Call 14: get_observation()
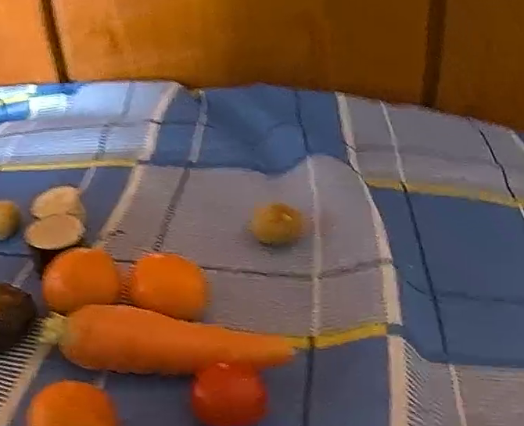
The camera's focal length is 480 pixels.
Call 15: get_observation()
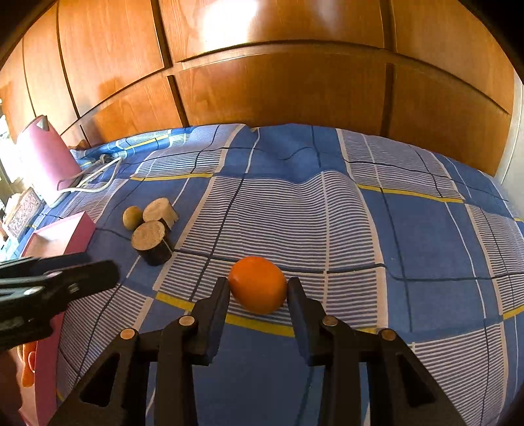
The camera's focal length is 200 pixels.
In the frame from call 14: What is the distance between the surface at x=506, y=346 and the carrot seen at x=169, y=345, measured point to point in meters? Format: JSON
{"estimate_m": 0.173}
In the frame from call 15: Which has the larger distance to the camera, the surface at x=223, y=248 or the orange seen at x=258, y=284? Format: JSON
{"estimate": "surface at x=223, y=248"}
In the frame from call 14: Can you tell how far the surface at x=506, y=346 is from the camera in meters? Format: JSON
{"estimate_m": 0.224}
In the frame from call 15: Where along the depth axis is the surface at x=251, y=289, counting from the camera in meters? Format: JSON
{"estimate_m": 0.113}
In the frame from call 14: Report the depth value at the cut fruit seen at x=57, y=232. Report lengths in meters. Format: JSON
{"estimate_m": 0.260}
